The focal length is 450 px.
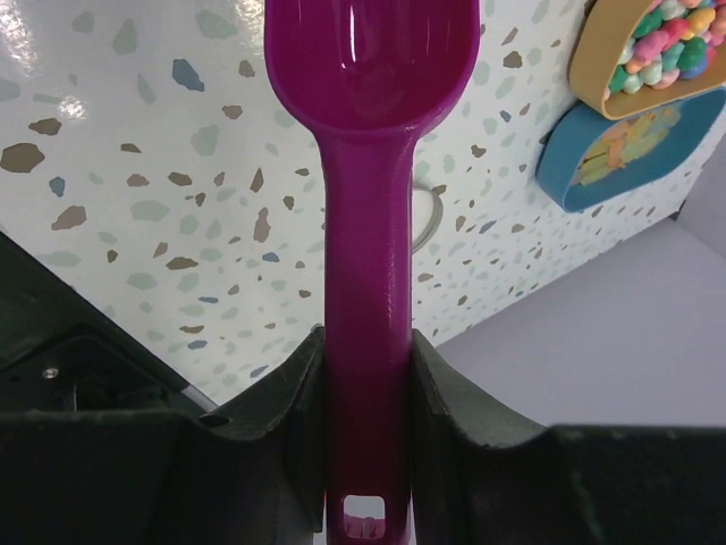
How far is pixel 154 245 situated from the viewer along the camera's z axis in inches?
11.23

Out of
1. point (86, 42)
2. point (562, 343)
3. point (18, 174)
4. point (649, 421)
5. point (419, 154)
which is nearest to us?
point (86, 42)

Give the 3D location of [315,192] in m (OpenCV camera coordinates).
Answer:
(-0.040, -0.062, 0.319)

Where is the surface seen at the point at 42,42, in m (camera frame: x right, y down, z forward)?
(-0.140, -0.100, 0.187)

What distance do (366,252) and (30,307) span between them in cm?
26.0

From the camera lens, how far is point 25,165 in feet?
0.712

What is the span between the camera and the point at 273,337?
421 millimetres

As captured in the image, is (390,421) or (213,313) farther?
(213,313)

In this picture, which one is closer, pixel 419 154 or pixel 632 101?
pixel 419 154

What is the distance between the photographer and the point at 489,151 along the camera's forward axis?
37.7cm

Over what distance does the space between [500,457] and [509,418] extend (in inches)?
1.32

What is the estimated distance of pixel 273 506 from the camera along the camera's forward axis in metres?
0.061

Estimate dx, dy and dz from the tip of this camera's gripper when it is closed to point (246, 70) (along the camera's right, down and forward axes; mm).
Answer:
(-65, -129, 87)

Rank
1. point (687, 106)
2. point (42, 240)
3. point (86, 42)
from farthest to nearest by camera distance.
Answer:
point (687, 106) → point (42, 240) → point (86, 42)

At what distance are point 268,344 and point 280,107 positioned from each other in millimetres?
235

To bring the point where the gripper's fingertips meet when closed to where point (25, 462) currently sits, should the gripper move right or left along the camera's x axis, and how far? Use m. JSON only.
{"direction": "left", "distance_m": 0.024}

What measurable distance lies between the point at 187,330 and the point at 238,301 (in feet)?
0.153

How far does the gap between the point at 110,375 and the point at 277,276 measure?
0.475ft

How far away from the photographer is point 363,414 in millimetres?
113

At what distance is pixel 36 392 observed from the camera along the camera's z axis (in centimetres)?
30.9

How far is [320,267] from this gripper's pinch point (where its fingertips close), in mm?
237

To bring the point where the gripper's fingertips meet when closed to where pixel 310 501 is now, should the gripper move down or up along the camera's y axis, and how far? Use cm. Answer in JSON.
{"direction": "down", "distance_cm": 2.5}

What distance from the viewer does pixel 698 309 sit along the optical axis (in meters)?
0.653

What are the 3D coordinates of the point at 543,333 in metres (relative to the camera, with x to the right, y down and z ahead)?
(0.254, 0.079, 0.657)

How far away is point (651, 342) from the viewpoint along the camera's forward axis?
63.2cm

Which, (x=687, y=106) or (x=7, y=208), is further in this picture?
(x=687, y=106)

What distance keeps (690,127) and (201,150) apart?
47.9 centimetres
